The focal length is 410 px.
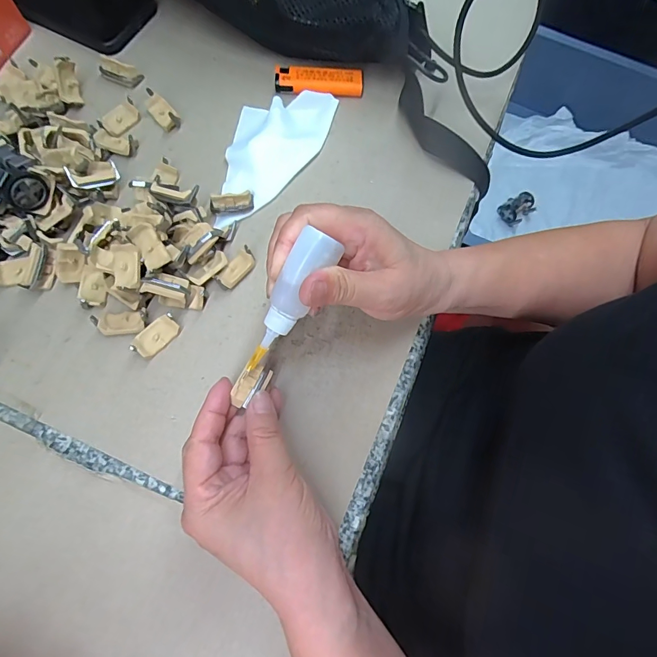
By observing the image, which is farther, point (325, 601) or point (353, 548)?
point (353, 548)

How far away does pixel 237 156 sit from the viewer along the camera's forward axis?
344 mm

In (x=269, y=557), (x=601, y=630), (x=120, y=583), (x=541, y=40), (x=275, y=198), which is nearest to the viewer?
(x=601, y=630)

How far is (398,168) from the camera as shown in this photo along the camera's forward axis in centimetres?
36.0

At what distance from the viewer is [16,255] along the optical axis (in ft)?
1.012

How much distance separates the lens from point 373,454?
280 millimetres

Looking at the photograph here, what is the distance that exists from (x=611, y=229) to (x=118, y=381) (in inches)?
14.99

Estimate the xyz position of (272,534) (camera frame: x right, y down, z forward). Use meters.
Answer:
(-0.028, 0.103, 0.203)

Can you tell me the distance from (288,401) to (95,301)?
0.160 m

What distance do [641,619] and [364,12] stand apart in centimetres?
41.7

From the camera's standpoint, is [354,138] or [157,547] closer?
[157,547]

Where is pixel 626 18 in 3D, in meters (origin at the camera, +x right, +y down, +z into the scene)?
(0.458, -0.477, 0.627)

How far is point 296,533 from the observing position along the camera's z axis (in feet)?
0.681

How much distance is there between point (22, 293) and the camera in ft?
0.992

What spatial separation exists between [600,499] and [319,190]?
0.290m

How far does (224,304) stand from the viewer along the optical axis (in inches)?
12.18

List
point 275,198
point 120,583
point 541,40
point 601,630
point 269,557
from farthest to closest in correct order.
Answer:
point 541,40 → point 275,198 → point 120,583 → point 269,557 → point 601,630

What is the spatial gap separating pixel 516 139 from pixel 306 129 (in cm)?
51.4

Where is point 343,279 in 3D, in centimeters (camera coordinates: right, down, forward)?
(0.8, -2.7, 22.6)

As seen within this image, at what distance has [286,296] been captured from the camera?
22.5 centimetres

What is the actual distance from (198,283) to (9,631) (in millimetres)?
236

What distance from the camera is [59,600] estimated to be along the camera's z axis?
24.4cm

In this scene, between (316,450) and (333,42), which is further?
(333,42)
